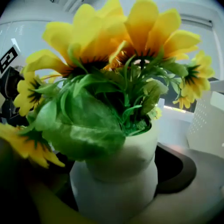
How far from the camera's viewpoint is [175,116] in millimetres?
241

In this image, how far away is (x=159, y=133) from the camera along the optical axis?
0.155 m

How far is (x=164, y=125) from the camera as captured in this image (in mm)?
184

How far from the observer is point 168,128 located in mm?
169

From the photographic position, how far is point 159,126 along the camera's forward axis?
0.606 ft

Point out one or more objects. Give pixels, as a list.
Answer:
- white vase [120,180]
- blooms [120,53]

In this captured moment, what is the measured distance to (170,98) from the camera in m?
0.302
